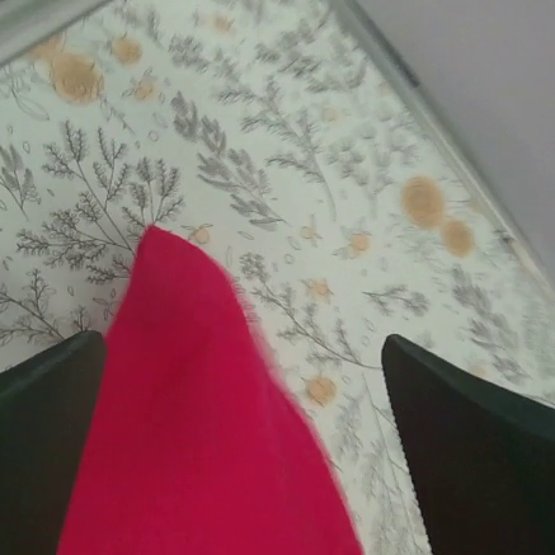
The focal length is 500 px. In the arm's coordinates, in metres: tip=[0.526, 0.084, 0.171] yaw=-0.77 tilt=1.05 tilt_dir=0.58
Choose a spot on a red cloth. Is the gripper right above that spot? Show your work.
Red cloth: at (205, 487)
Spot straight below the gripper: (149, 348)
Error right in the image ≈ 0.034 m
Error up in the image ≈ -0.080 m
Image right, in the arm's axes = (cos(yaw), sin(yaw)) = (cos(-0.77), sin(-0.77)) = (0.718, -0.696)
Image up, in the arm's axes = (-sin(yaw), cos(yaw)) = (0.696, 0.718)
Move = error right × image right + error up × image up = 0.034 × (0.718, -0.696) + (-0.080) × (0.696, 0.718) = (-0.031, -0.081) m
New position = tip + move = (0.526, 0.084) + (-0.031, -0.081) = (0.495, 0.003) m
Distance to move = √((-0.031)² + (-0.081)²) = 0.087 m
Lined up (within 0.02 m)? 0.087 ≥ 0.02, so no
